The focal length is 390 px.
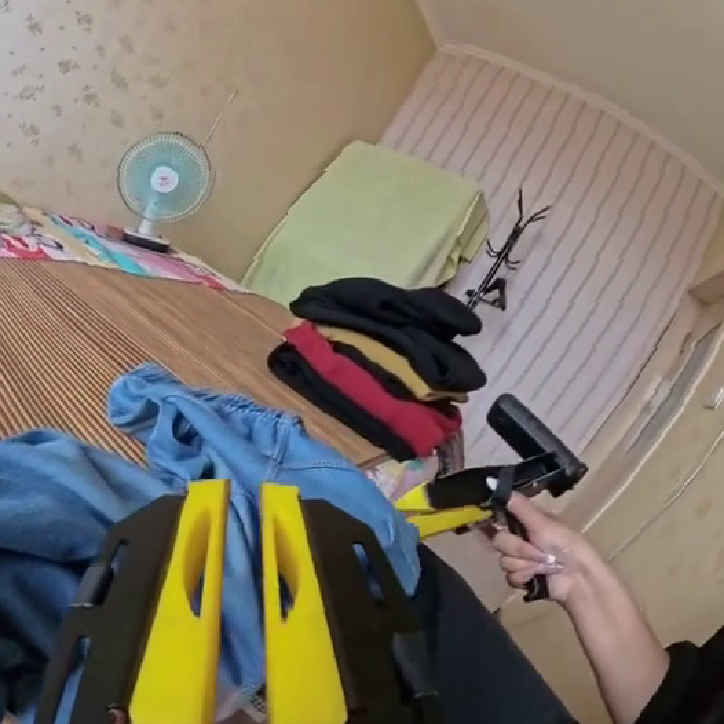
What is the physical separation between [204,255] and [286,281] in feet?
1.668

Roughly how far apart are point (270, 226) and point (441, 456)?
6.324 ft

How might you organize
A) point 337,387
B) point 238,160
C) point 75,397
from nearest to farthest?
1. point 75,397
2. point 337,387
3. point 238,160

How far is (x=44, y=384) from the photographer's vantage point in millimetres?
312

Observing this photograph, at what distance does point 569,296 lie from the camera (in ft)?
7.651

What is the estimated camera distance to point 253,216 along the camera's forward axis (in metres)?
2.210

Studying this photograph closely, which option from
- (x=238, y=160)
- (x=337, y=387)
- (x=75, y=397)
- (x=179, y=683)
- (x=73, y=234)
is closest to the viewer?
(x=179, y=683)

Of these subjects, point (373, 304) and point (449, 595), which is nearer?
point (449, 595)

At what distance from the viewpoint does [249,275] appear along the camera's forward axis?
7.873 feet

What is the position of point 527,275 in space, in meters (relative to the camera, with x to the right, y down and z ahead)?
(1.017, -0.564, 2.387)

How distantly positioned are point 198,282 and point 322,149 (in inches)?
64.43

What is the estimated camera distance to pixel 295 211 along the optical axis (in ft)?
7.862

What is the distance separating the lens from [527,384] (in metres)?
2.356

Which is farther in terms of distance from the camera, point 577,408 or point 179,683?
point 577,408

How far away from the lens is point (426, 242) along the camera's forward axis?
219.6 centimetres

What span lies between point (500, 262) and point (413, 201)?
1.898 feet

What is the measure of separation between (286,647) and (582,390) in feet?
8.604

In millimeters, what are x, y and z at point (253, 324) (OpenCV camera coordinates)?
(-278, -107, 1023)

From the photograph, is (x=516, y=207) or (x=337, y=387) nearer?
(x=337, y=387)

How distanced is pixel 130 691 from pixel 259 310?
122.0cm

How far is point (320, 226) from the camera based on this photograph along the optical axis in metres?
2.345

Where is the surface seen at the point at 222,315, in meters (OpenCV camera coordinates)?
(-0.335, -0.126, 0.940)

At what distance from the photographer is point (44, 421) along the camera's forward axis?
262mm
